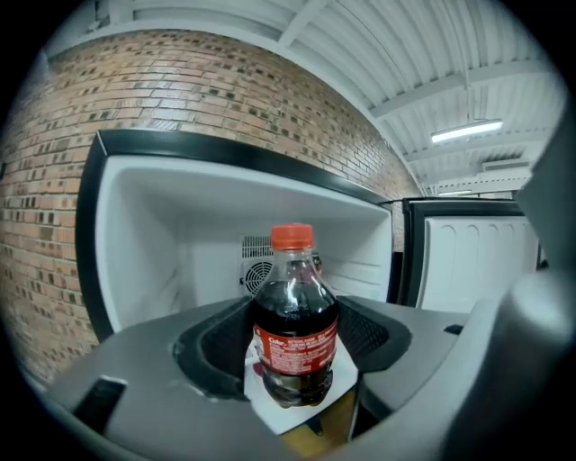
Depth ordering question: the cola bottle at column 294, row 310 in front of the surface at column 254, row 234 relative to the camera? yes
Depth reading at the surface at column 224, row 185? 3.9 inches
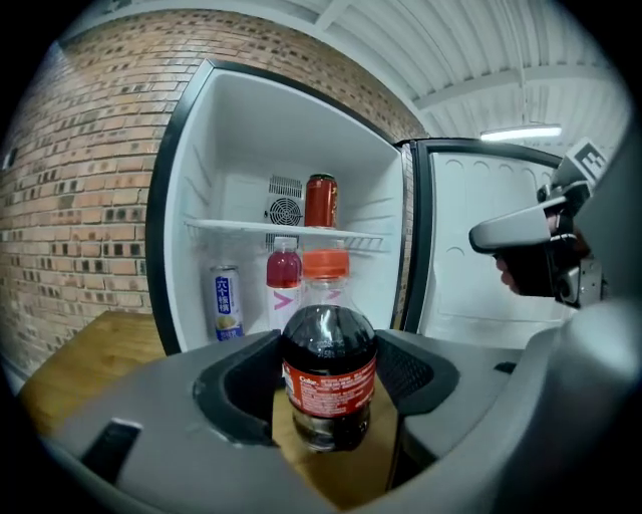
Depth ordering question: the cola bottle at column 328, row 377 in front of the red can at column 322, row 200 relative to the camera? yes
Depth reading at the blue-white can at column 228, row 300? 8.4 inches
